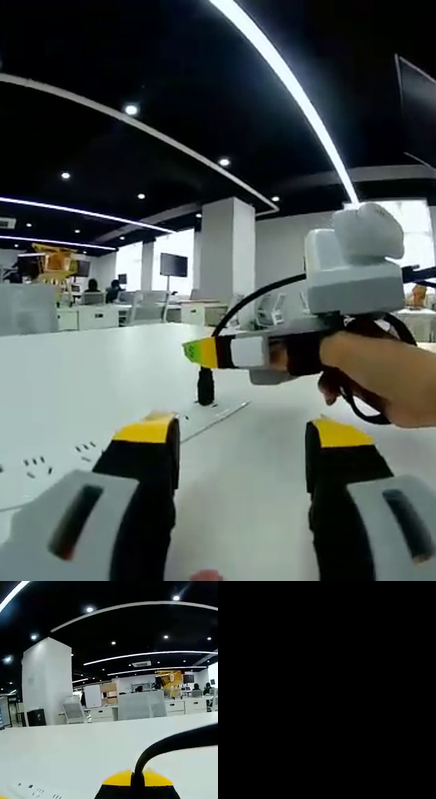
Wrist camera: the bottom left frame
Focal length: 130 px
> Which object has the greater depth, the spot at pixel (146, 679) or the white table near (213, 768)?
The spot at pixel (146, 679)
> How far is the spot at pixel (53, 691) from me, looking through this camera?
265.3 centimetres
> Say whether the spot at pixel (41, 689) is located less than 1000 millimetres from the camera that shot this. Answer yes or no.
No
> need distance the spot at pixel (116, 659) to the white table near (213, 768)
515.4 centimetres
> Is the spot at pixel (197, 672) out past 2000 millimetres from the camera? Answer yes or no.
Yes
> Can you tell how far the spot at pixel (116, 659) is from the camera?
507.9 centimetres
